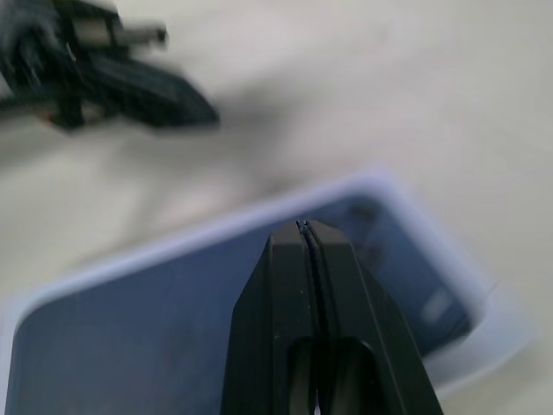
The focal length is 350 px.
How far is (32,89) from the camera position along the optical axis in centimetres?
15.1

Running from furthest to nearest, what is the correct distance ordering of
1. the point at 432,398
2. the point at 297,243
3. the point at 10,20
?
the point at 10,20, the point at 297,243, the point at 432,398

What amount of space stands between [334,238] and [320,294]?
15mm

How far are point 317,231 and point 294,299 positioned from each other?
0.022 metres

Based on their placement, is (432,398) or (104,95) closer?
(432,398)

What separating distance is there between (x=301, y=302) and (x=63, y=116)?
15.7 centimetres

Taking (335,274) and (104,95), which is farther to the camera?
(104,95)

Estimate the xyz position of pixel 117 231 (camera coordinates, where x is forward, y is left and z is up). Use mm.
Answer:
(186, 86, -13)

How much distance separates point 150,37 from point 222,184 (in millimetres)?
87

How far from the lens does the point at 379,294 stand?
0.067m

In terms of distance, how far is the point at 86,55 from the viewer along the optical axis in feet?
0.513

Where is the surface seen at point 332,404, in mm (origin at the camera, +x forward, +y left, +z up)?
(64, -10, -36)

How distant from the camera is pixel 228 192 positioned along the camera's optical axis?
0.196 meters

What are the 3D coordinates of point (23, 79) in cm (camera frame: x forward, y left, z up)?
(15.0, 11.2, 5.7)

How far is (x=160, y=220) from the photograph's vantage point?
0.188m

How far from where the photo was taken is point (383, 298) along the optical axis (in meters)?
0.066

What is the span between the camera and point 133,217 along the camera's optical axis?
19.2cm

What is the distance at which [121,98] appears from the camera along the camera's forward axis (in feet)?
0.533

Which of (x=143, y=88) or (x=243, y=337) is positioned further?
(x=143, y=88)

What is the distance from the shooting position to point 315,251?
7.4 cm

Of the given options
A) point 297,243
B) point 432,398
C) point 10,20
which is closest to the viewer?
point 432,398

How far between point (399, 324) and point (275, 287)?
2.3 centimetres

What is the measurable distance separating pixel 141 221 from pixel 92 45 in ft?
0.293
